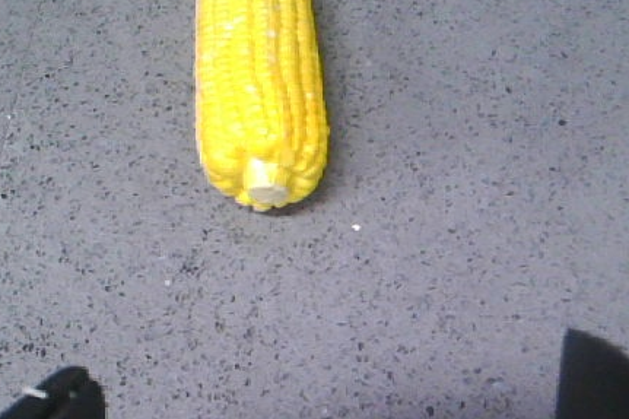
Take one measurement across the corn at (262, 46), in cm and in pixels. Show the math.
Actual size: about 4.8 cm
Endpoints: (196, 46), (317, 46)
Size in the image = 317 - 196 = 121 px
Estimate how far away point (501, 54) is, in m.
0.328
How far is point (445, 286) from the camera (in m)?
0.276
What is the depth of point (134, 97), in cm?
31.5
